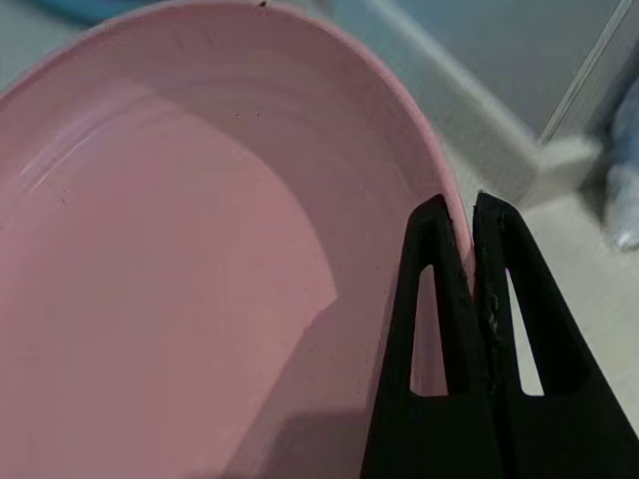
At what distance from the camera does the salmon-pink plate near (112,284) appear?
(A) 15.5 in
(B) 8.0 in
B
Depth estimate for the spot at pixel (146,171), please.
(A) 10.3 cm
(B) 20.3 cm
B
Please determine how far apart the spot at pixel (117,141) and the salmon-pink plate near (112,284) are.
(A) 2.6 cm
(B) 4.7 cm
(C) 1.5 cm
B
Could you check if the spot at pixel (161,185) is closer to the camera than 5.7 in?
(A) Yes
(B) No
B
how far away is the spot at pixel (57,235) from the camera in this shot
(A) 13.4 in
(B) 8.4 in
B
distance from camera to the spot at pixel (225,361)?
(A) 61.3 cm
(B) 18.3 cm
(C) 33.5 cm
B
